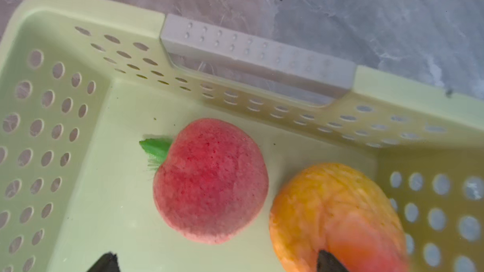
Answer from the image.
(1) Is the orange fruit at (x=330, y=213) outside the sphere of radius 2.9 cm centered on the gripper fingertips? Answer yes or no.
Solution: yes
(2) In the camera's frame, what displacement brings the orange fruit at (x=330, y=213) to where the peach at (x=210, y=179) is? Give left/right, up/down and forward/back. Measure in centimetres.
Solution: 5.3 left, then 1.3 up, then 0.5 forward
